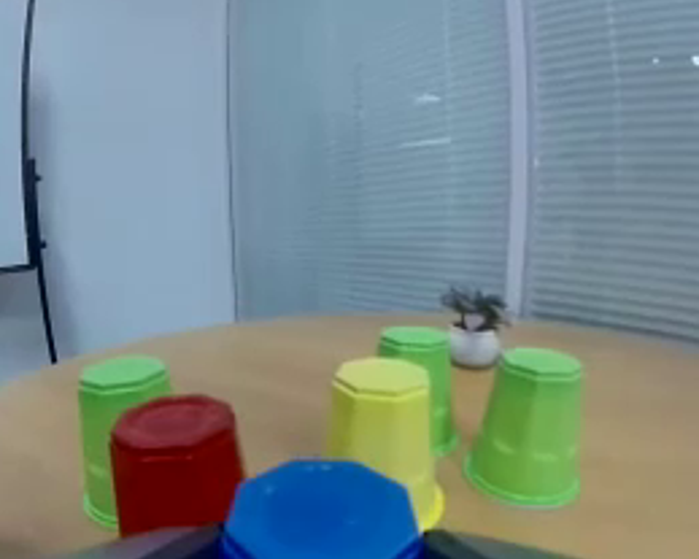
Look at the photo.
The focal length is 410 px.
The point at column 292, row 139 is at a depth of 1.223 metres.
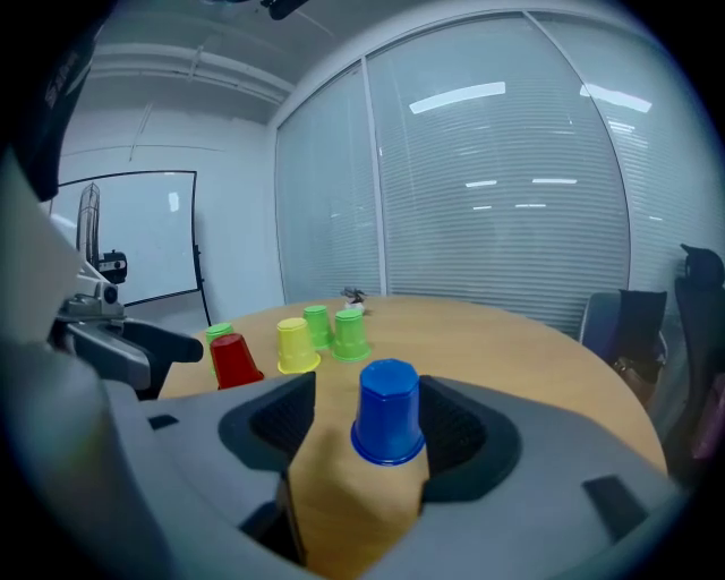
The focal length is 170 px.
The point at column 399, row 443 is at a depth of 0.112 metres.
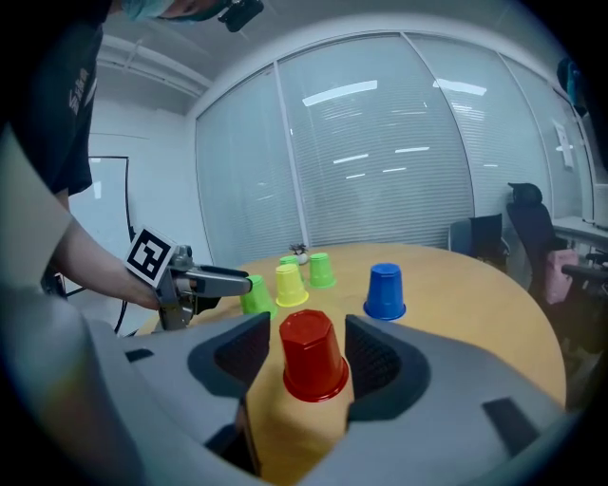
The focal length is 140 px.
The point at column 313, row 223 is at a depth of 0.916 metres.
